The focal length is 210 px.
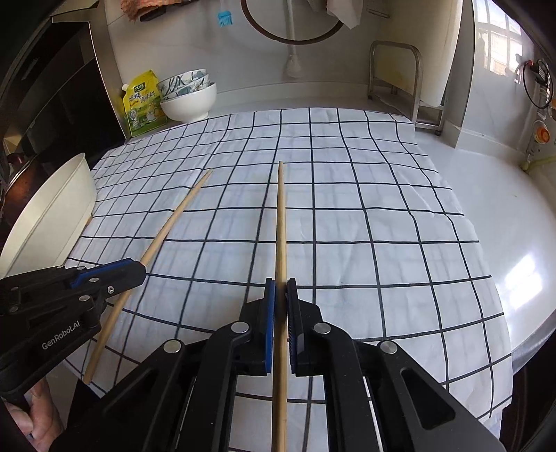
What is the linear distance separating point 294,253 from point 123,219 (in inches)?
8.51

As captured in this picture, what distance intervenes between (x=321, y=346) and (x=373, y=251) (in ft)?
0.345

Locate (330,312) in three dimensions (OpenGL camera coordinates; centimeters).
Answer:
(3.3, -4.9, -13.0)

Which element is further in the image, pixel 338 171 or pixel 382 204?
pixel 338 171

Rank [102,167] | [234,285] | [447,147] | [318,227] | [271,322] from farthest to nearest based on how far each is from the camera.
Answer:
[102,167]
[447,147]
[318,227]
[234,285]
[271,322]

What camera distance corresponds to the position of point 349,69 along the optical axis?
0.381 meters

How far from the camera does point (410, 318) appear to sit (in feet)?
0.385

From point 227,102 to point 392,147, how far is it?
415mm

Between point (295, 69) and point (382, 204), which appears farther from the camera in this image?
point (295, 69)

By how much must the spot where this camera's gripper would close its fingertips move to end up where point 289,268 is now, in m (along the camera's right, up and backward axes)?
(0.007, 0.014, -0.025)

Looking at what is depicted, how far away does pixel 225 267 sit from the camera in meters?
0.160

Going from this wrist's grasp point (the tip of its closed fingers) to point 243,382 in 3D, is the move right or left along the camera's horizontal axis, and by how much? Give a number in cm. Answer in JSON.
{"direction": "left", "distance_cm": 2.2}

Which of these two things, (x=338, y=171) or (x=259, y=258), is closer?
(x=259, y=258)

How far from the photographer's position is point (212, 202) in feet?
0.689

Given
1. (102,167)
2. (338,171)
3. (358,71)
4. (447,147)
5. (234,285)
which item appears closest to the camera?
(234,285)

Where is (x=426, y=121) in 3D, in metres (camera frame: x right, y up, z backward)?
(0.273, 0.215, -0.283)

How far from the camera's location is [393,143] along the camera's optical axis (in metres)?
0.262

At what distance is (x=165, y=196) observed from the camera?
0.228 meters

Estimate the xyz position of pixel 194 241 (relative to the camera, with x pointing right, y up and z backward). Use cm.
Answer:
(-7.6, -0.3, -18.1)

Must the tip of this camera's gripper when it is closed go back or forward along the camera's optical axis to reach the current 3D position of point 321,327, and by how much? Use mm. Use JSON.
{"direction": "back", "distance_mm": 52}

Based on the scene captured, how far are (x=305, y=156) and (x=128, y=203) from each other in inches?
9.62

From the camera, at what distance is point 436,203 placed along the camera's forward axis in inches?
6.97

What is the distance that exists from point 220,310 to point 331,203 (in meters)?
0.133

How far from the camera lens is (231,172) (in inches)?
9.49

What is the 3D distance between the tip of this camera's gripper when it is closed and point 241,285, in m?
0.035

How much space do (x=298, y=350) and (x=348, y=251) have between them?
10.4 centimetres

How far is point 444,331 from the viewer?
0.105 metres
